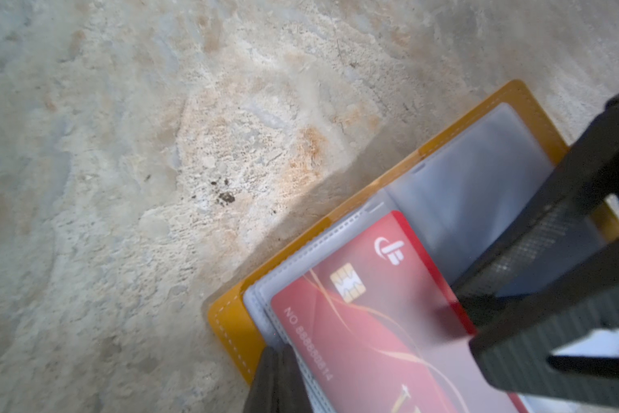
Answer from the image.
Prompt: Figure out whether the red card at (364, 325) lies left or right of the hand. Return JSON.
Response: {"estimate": "right"}

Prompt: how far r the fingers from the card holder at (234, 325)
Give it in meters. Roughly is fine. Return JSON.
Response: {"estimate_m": 0.02}

